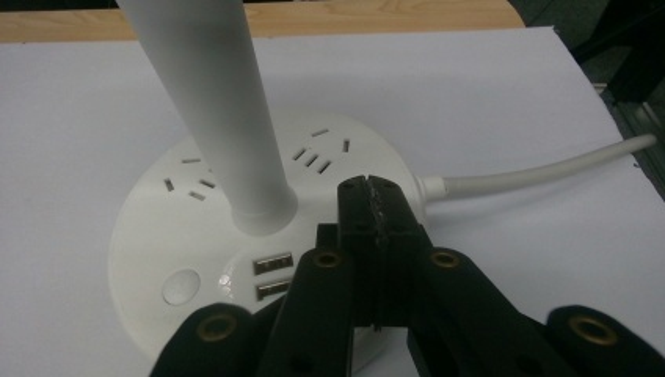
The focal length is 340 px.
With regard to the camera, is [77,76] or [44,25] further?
[44,25]

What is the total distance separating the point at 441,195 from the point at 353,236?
0.07m

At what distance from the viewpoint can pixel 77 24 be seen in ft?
1.07

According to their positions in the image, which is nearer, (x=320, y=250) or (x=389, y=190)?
(x=320, y=250)

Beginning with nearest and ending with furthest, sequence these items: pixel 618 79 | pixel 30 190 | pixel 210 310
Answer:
pixel 210 310, pixel 30 190, pixel 618 79

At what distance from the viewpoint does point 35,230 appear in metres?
0.16

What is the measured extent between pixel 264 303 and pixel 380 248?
49 mm

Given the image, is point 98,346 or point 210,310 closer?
point 210,310

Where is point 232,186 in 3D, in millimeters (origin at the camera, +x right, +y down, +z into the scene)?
(-30, -1, 104)

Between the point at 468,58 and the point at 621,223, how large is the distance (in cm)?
13.3

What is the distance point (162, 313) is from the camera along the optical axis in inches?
4.22

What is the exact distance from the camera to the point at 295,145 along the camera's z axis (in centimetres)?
14.5

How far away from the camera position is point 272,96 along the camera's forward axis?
0.21m

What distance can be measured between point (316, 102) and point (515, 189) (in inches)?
4.71

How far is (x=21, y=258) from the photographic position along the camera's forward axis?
15.5 cm

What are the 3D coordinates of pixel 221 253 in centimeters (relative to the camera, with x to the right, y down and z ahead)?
(-3.8, 2.3, 11.7)

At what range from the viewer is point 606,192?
0.520ft

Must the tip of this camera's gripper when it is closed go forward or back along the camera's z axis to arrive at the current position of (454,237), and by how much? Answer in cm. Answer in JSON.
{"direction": "forward", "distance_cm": 3.7}

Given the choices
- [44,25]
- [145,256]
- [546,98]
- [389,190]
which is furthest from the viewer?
[44,25]

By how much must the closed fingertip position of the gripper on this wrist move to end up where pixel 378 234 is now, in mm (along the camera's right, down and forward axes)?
(2, 4, -35)

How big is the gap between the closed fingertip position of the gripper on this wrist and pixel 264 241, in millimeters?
35

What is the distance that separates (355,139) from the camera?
0.15m

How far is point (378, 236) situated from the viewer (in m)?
0.08

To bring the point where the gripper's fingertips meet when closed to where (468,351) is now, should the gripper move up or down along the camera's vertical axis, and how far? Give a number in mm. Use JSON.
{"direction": "down", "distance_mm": 18}

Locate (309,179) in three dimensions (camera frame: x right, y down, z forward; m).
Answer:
(-0.009, -0.003, 0.134)

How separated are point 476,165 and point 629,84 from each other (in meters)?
1.42
